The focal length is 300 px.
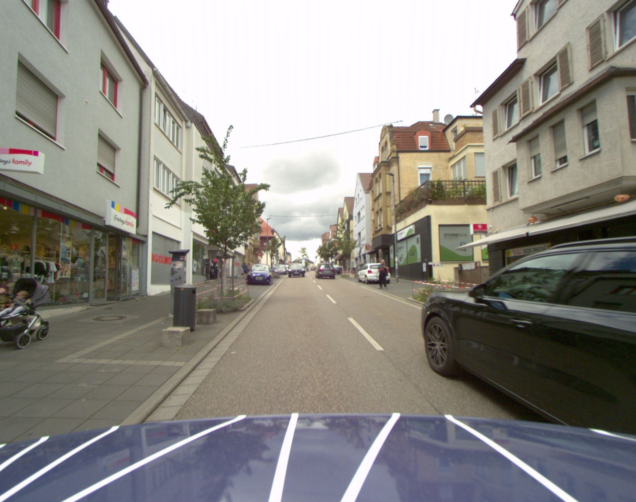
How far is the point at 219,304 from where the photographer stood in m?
9.42

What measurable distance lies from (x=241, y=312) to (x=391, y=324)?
476cm

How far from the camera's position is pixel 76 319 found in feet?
25.3

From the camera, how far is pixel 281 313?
32.1 ft

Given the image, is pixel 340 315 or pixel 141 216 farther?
pixel 141 216

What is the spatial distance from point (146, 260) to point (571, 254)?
52.3 feet

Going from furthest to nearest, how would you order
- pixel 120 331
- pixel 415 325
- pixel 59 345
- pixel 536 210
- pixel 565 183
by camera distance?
pixel 536 210, pixel 565 183, pixel 415 325, pixel 120 331, pixel 59 345

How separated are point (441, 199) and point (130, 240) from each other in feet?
62.9

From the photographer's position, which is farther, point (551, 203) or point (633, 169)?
point (551, 203)

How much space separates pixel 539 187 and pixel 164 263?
52.1 ft

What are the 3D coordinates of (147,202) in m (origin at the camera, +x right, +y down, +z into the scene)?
(-7.58, -2.12, 12.76)

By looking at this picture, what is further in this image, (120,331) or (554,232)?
(554,232)

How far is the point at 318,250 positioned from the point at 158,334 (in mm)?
50168

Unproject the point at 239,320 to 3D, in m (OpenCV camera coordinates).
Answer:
(-2.37, 2.07, 8.67)

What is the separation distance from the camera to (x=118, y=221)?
9.82 metres

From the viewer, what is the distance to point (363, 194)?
138 feet

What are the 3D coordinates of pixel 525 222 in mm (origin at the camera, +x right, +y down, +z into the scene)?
(8188, -1110, 12706)

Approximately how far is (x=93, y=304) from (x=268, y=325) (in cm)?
600

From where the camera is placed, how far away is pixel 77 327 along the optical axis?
22.8 ft

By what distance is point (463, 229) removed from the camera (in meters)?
21.4

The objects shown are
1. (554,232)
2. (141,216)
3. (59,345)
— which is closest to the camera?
(59,345)

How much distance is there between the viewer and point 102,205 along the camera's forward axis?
9935 millimetres

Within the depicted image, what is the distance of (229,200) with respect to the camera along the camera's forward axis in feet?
35.6
